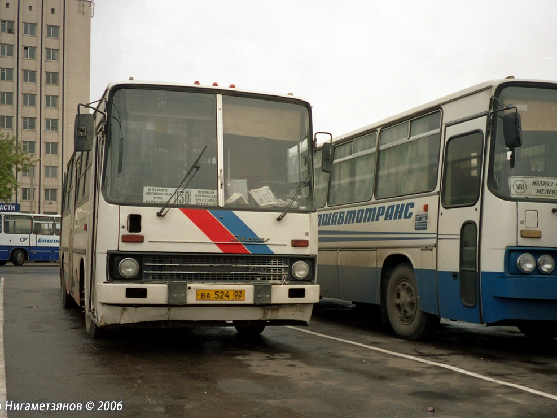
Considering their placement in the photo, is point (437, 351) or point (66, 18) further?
point (66, 18)

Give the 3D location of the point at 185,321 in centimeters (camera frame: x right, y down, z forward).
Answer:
(-105, 128, 810)

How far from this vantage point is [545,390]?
21.3ft

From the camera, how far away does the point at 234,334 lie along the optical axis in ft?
34.8

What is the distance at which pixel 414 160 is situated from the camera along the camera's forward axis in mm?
10346

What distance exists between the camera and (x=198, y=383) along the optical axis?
671 centimetres

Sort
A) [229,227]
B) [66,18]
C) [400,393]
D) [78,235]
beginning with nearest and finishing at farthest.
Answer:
[400,393], [229,227], [78,235], [66,18]

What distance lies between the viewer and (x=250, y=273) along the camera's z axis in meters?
8.27

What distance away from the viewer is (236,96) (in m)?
8.74

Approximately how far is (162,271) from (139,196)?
88 centimetres

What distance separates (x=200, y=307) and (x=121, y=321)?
0.88 meters

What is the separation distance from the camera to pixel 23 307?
14747mm

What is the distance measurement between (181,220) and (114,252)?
2.68 feet

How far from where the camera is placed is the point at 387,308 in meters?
10.7

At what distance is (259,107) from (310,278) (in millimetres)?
2184

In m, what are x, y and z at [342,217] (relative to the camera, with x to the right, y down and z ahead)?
(1.14, 0.14, 12.54)

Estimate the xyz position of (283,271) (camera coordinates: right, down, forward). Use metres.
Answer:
(0.06, 0.75, 8.45)

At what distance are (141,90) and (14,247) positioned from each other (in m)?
34.4

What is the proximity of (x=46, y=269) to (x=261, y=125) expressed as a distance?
2925 cm

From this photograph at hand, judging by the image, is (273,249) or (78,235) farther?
(78,235)

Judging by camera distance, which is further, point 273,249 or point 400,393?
point 273,249

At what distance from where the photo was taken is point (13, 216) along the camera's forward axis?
1576 inches

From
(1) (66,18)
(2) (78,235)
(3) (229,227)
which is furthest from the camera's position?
(1) (66,18)
